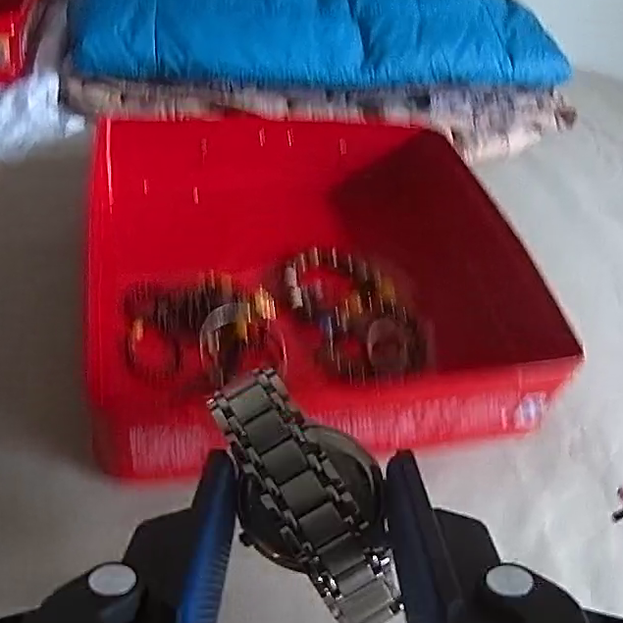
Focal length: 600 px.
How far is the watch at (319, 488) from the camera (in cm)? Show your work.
True size ~ 3.0 cm
Opposite edges: (263, 553), (358, 445)
Size in the image = sqrt((358 - 263)**2 + (553 - 445)**2) = 144 px
Depth = focal length * true size / size in the image = 600 * 3.0 / 144 = 12.5 cm
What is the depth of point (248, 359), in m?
0.34
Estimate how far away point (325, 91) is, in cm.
51.4
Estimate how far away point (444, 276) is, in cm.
42.0
